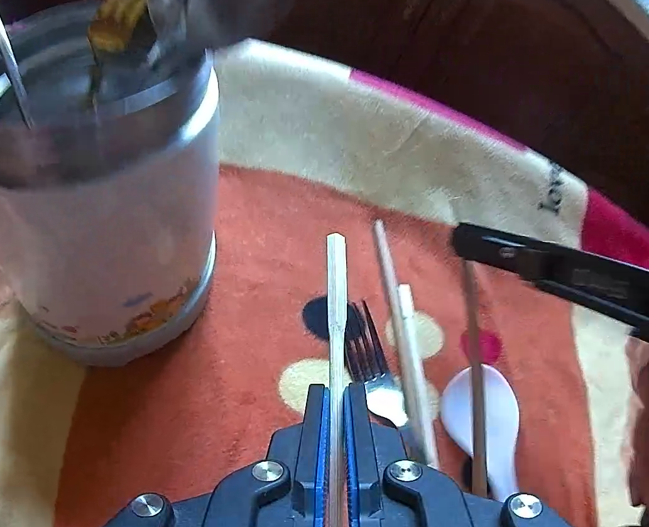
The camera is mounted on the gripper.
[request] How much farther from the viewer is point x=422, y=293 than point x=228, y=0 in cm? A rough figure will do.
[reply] 16
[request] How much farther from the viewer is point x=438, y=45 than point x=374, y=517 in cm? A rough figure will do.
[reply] 49
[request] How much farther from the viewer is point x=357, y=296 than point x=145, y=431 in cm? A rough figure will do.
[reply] 8
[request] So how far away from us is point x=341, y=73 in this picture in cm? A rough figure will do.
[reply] 25
